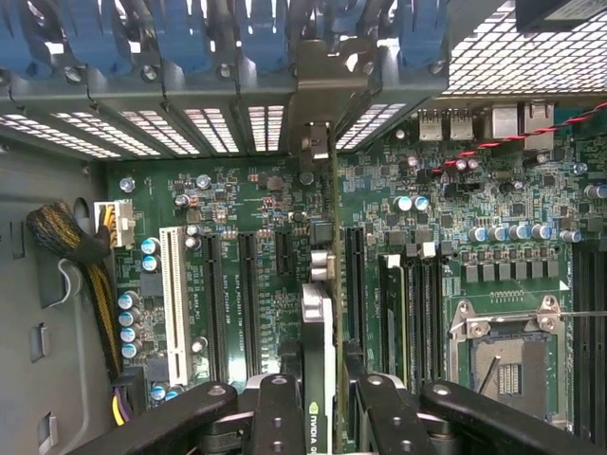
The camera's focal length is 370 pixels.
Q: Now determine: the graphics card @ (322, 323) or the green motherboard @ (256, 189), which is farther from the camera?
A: green motherboard
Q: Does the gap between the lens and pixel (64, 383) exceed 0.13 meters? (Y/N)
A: Y
